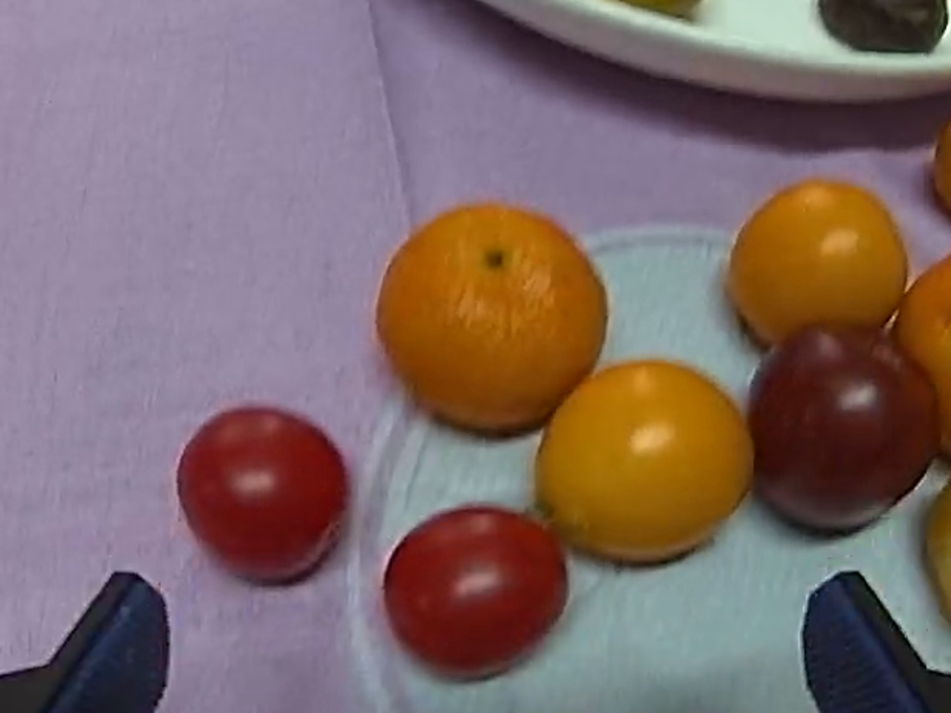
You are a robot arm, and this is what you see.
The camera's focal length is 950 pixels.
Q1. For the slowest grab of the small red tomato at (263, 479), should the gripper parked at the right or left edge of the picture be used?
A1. right

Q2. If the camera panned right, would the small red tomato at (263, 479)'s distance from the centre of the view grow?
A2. yes

